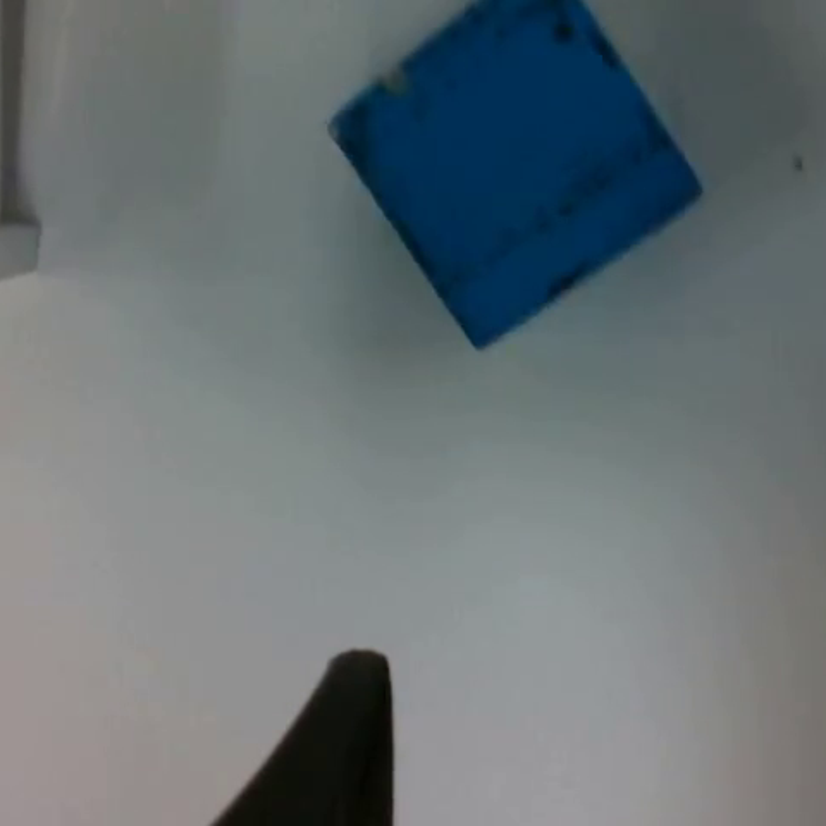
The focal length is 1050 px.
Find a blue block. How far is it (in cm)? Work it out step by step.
Position in the image: (518, 162)
Edges: (435, 37), (592, 268)
Size in pixels = √((592 - 435)² + (268 - 37)²) = 279 px
Real size ≈ 4.9 cm
Distance from the camera = focal length × real size / size in pixels = 1050 × 4.9 / 279 = 18.4 cm
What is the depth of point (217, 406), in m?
0.251
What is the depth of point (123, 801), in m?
0.268
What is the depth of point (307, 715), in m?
0.101
